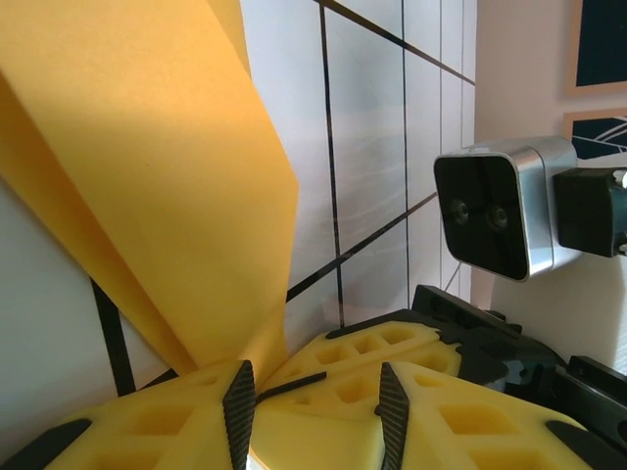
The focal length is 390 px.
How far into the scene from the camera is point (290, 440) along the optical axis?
4.12 inches

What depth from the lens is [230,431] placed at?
0.074m

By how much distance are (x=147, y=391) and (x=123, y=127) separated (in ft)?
0.159

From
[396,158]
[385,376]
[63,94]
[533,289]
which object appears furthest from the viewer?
[396,158]

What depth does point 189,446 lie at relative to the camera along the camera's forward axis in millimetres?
56

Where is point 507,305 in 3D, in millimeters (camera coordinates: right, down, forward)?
(77, 27, 151)

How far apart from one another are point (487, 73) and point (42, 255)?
22.68 inches

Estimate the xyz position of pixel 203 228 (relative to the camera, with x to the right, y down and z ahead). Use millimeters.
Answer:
(-22, -2, 80)

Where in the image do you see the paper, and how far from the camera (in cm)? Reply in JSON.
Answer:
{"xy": [147, 176], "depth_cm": 6.8}

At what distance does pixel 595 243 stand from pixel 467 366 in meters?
0.049

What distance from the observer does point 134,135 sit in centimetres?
6.5

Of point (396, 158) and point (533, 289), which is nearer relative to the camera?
point (533, 289)

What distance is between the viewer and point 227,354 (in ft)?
0.314

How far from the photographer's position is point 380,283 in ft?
0.695

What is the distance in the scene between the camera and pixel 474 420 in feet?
0.231

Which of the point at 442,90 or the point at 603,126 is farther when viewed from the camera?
the point at 603,126

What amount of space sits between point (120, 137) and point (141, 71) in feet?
0.040

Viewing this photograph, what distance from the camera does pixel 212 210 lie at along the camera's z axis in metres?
0.082
